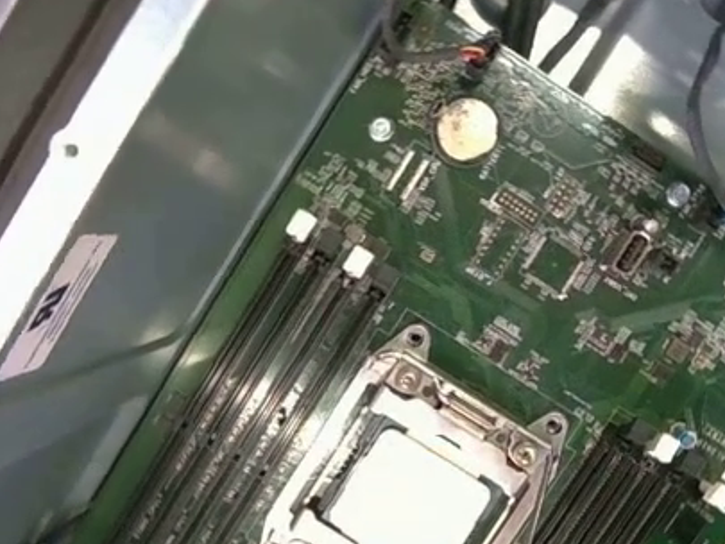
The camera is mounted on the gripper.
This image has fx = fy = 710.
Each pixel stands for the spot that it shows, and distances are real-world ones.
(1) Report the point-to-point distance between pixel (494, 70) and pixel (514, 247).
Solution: Approximately 0.058 m
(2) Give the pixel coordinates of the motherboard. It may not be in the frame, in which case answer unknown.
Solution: (566, 260)
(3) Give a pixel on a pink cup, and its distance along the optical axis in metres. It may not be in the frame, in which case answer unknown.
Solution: unknown
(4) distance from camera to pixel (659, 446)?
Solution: Approximately 0.214 m
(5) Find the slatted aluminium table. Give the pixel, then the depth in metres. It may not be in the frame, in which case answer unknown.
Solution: unknown
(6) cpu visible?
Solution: Yes
